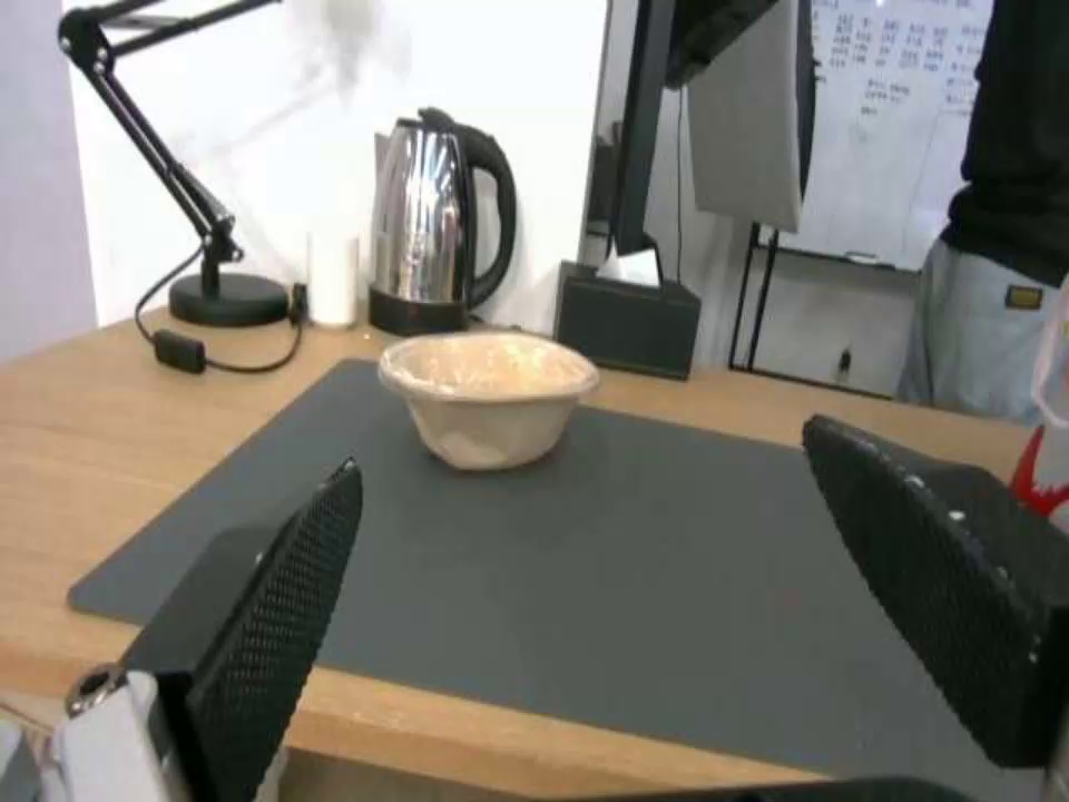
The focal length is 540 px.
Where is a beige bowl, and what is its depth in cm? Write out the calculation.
Location: (488, 394)
Endpoints: (403, 401), (580, 401)
Size in the image = 580 − 403 = 177 px
Physical size ≈ 14.8 cm
Depth = focal length × physical size / size in the image = 540 × 14.8 / 177 = 45.2 cm
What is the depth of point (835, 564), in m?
0.43
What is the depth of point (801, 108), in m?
1.68
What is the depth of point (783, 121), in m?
1.64
